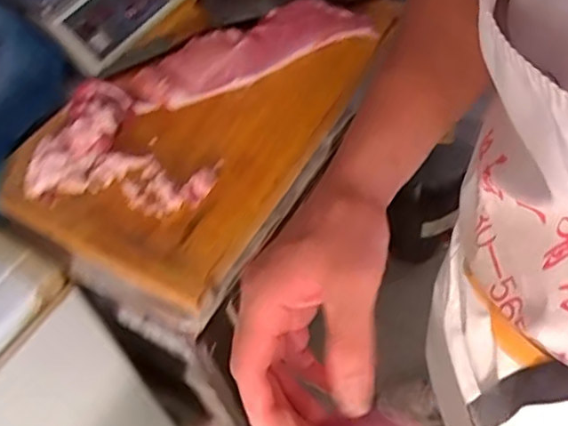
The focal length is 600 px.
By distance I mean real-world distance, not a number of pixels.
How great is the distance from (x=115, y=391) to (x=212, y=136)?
493mm

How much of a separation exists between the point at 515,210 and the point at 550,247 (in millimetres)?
38

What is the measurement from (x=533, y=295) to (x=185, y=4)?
2.918ft

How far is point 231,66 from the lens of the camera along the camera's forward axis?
2.888ft

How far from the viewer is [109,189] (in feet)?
2.612

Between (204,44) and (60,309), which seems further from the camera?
(204,44)

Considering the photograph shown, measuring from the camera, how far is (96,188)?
0.800 meters

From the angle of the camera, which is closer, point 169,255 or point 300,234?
point 300,234

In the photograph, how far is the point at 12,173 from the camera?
32.52 inches

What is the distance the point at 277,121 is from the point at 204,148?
0.356ft

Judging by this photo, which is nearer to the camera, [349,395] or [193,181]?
[349,395]

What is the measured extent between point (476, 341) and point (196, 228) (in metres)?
0.354

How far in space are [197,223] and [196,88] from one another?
0.240 m

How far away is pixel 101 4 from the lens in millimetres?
1028

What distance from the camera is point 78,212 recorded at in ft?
2.555

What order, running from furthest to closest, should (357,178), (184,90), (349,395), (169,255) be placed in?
(184,90) > (169,255) > (357,178) > (349,395)

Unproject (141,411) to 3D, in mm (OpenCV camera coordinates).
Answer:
(-268, 374, 1143)

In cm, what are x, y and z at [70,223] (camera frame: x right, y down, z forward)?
(-27.0, 1.3, 76.8)

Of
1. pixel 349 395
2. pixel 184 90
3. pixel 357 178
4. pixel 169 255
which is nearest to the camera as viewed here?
pixel 349 395

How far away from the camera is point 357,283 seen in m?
0.333

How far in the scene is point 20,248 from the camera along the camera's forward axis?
0.765 m

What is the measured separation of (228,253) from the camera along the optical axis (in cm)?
72.2

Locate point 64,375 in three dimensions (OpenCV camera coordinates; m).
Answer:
(-0.311, 0.230, 0.859)
